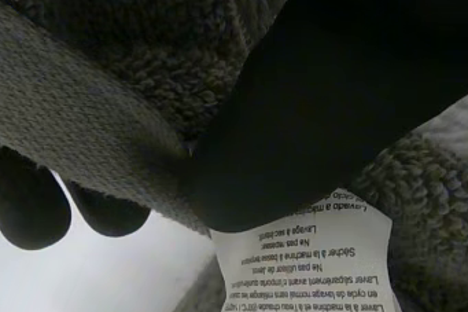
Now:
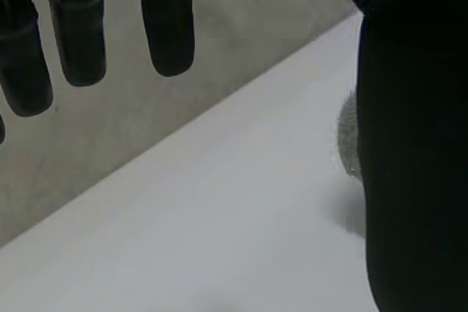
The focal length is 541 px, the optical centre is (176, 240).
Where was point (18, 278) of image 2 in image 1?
out of view
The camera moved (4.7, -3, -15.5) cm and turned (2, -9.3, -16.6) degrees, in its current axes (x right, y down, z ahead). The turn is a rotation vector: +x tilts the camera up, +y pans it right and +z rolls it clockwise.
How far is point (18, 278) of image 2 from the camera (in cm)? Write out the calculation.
Same point in image 1: out of view, so can't triangulate
Depth by eye ≈ 56.6 cm
